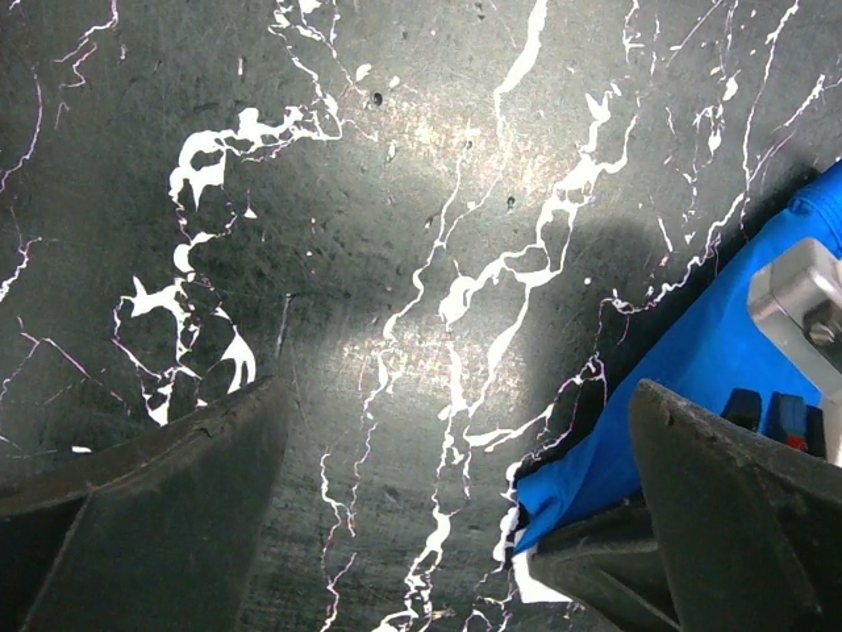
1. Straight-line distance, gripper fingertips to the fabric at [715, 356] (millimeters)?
I'd put it at 150 mm.
